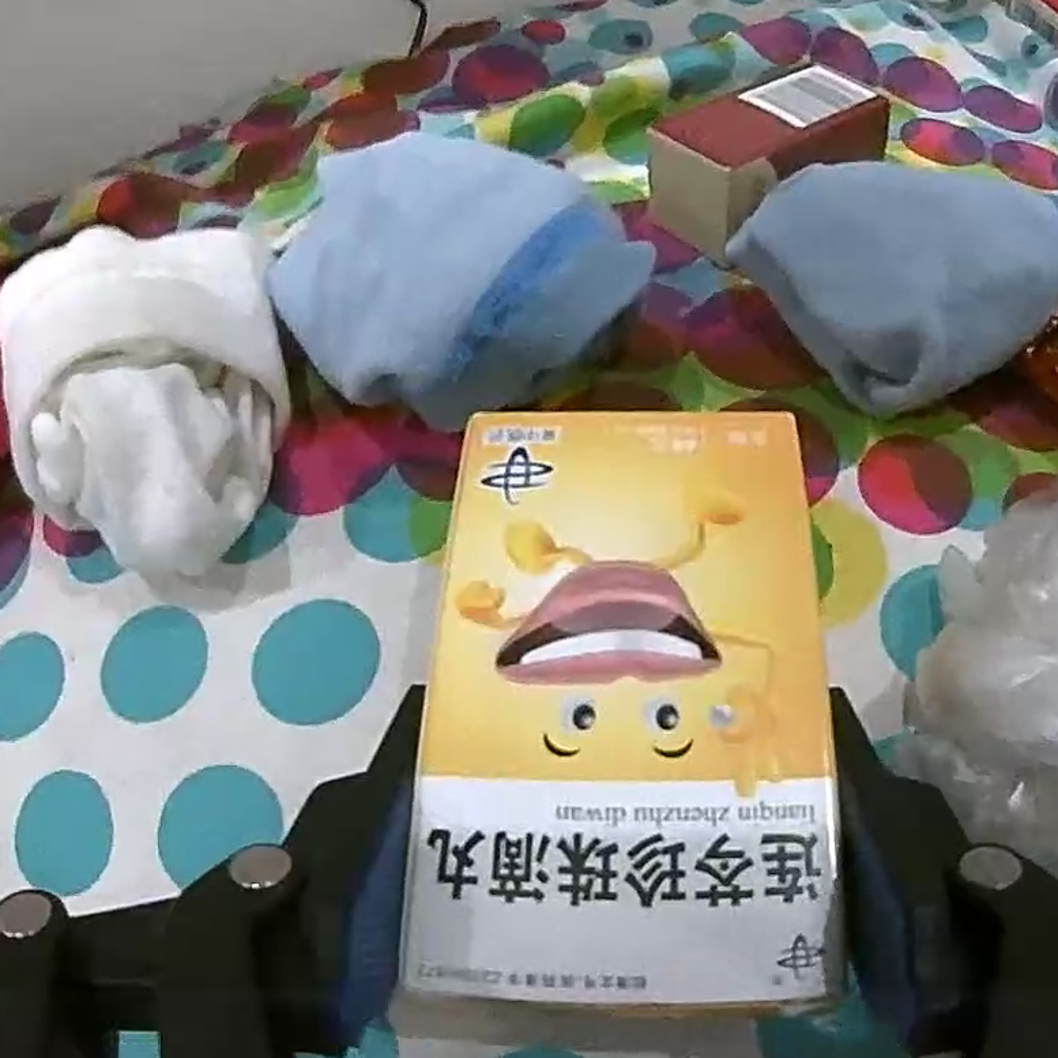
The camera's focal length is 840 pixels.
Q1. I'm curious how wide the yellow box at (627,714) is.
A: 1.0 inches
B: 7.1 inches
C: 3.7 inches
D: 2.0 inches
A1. D

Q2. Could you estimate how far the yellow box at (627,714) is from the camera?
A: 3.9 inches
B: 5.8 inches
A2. A

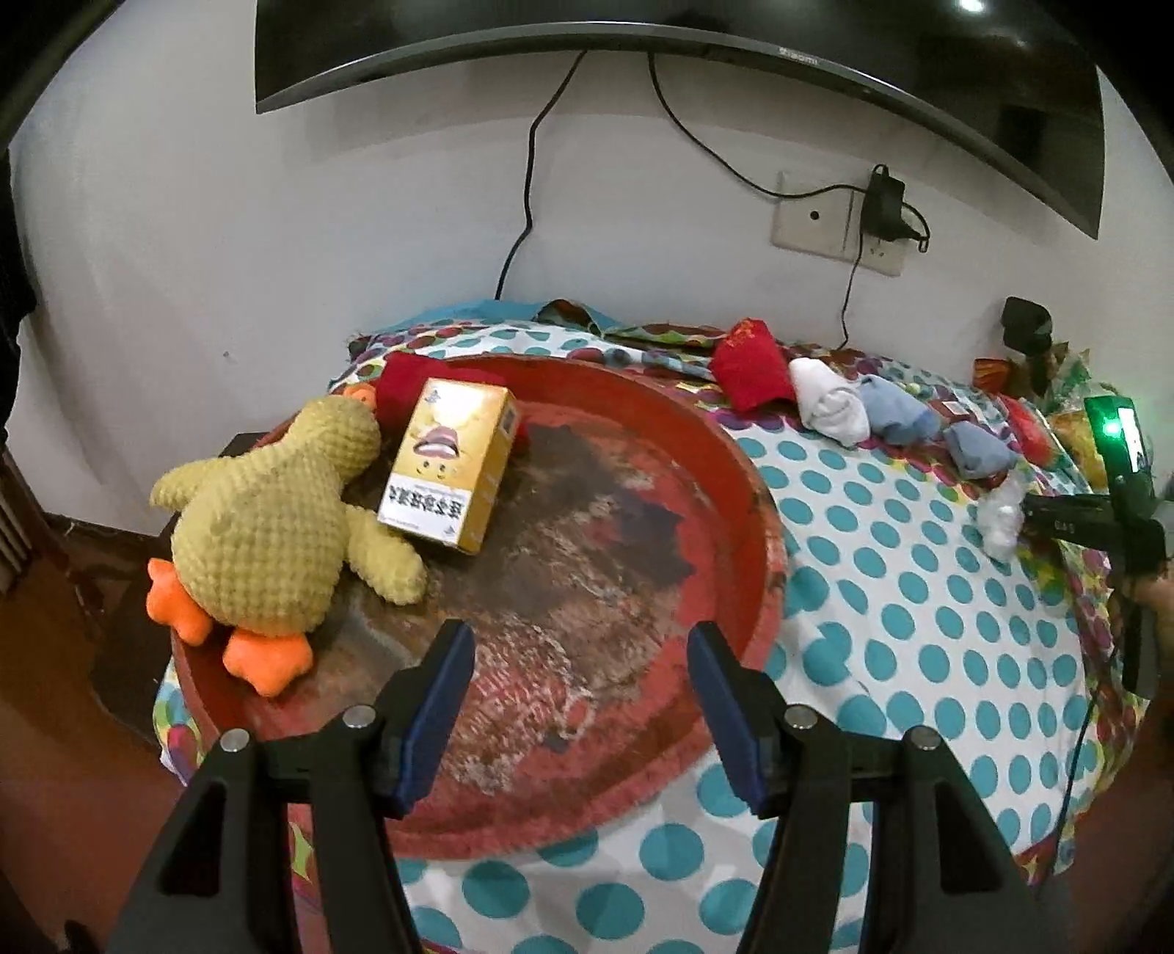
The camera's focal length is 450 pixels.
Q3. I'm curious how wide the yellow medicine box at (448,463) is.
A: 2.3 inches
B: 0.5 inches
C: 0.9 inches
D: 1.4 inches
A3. A

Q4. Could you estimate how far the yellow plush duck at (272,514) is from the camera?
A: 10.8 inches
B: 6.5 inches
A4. B

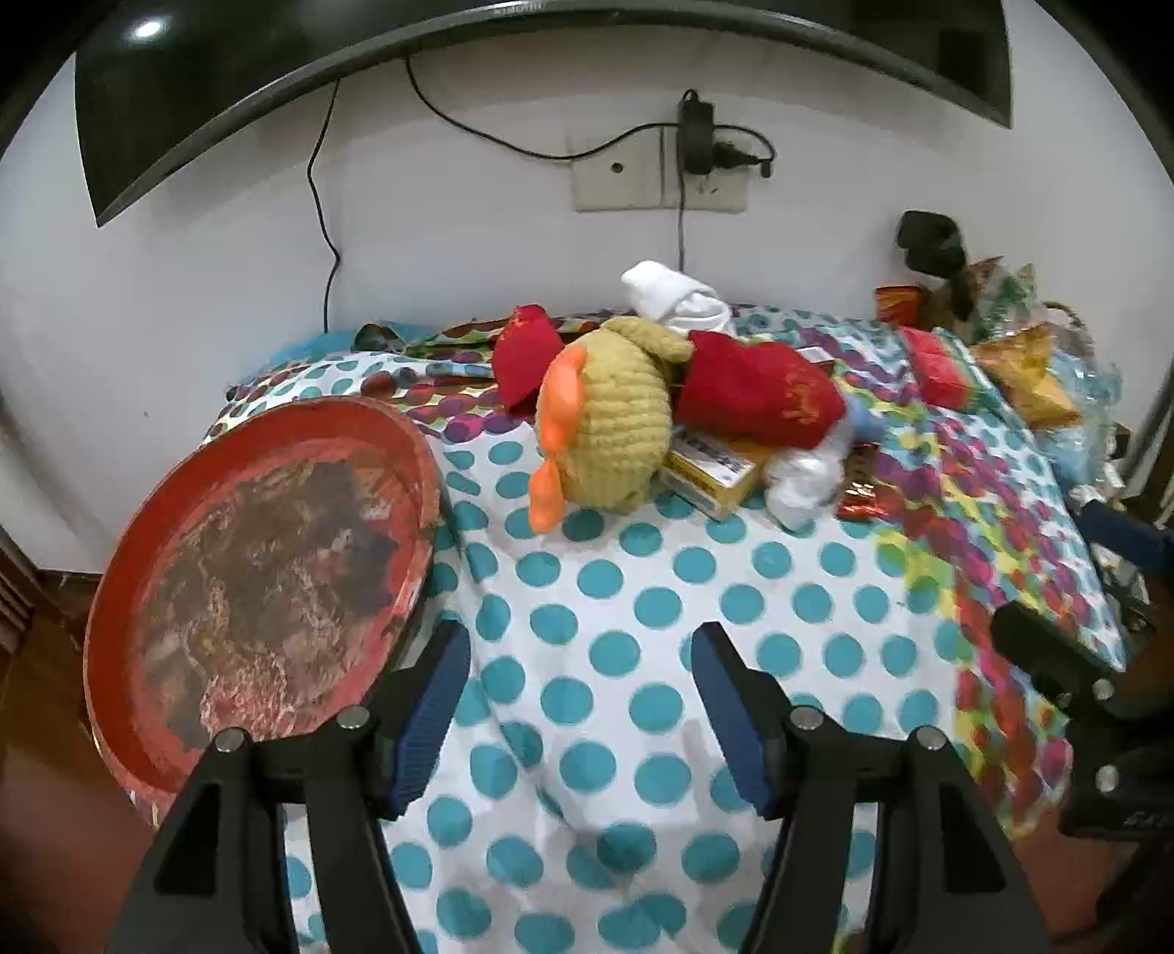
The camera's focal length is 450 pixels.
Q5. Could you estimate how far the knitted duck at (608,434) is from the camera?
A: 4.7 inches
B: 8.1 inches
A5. B

